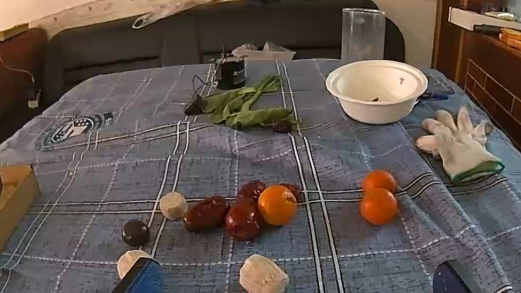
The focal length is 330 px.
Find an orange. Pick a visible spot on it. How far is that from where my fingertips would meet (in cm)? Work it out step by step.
Where the fingertips would meet: at (299, 256), depth ≈ 12.9 cm
Orange: at (277, 205), depth ≈ 28.1 cm
Forward = object depth − fingertip depth = 28.1 − 12.9 = 15.2 cm
Right of the fingertips ≈ -1.8 cm
Down from the fingertips ≈ -0.2 cm
Straight-line distance = √(forward² + right² + down²) = √(15.2² + (-1.8)² + (-0.2)²) = 15.3 cm
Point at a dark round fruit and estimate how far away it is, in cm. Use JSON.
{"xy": [136, 233], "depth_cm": 26.3}
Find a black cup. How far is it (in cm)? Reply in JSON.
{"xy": [232, 73], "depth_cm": 59.4}
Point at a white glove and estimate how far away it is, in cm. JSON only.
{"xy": [460, 148], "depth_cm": 35.9}
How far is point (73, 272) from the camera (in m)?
0.231
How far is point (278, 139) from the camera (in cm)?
39.7
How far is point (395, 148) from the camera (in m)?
0.392
